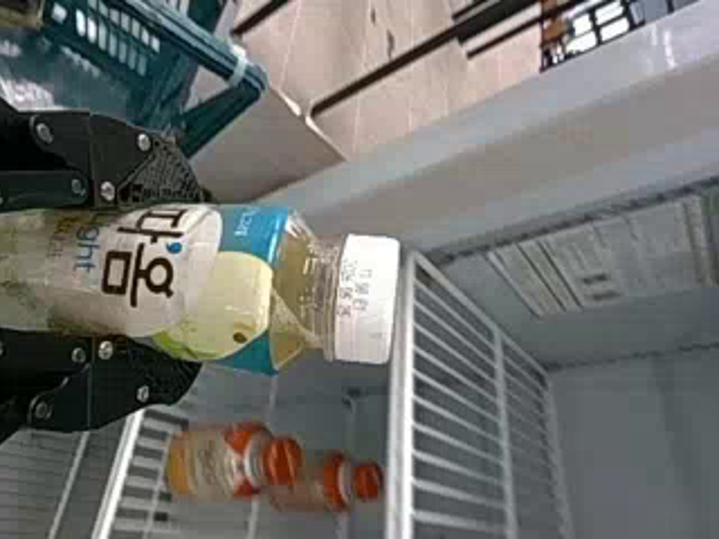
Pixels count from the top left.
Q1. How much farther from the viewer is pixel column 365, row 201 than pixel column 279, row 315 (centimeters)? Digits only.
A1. 18.7

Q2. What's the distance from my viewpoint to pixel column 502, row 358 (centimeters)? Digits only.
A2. 45.6

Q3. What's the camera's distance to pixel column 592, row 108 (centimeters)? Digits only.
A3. 25.0

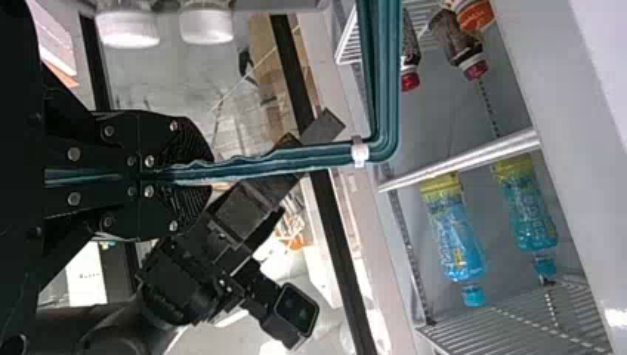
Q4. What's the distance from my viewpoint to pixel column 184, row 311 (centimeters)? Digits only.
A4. 26.6

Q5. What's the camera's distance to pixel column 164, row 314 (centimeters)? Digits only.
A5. 26.3

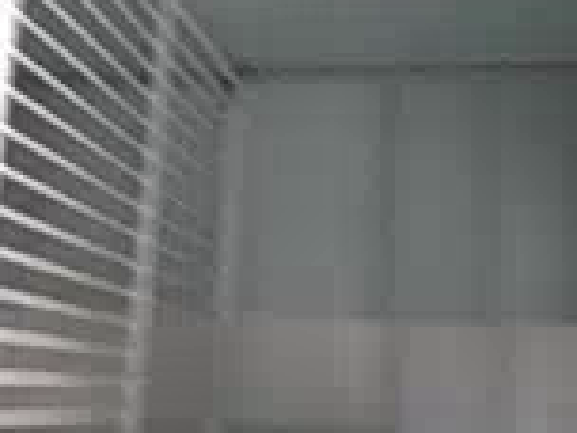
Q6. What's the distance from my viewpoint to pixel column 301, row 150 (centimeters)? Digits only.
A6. 67.3

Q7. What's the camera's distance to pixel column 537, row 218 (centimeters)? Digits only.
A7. 62.7

